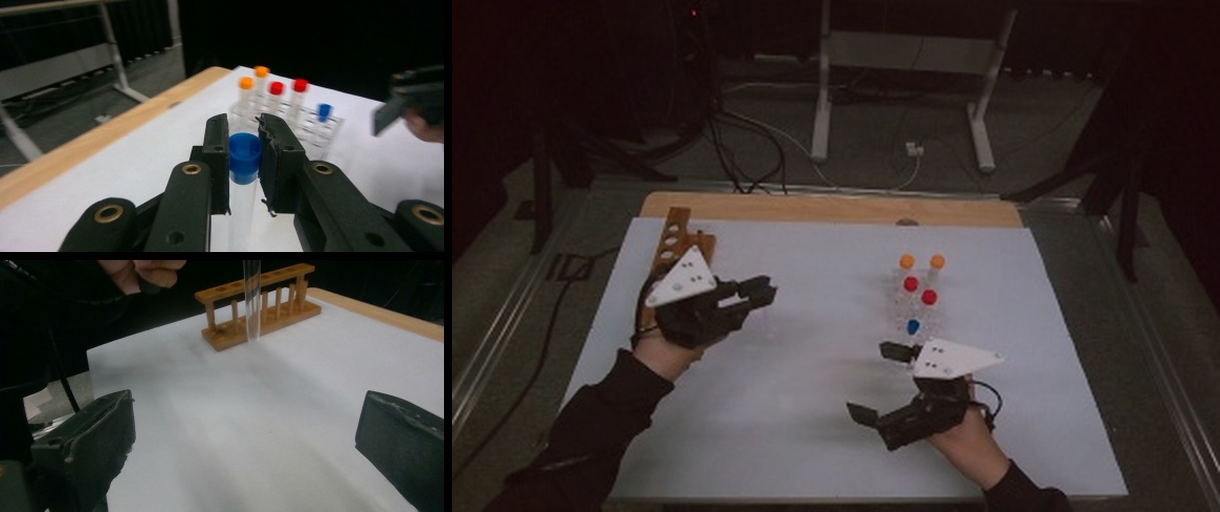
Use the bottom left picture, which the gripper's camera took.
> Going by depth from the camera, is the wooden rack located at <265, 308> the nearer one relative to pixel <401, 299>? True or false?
True
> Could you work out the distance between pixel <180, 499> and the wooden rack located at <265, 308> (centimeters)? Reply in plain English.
The straight-line distance between pixel <180, 499> and the wooden rack located at <265, 308> is 33.3 cm.
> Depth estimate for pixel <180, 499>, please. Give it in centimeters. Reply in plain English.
In camera coordinates, pixel <180, 499> has a depth of 21.2 cm.
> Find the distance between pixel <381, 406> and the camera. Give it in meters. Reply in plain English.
Seen from the camera, pixel <381, 406> lies at a depth of 0.075 m.
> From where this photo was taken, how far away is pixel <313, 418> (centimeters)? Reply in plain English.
The camera sees pixel <313, 418> at a depth of 26.5 cm.
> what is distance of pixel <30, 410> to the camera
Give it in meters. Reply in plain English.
Pixel <30, 410> is at a depth of 1.282 m.
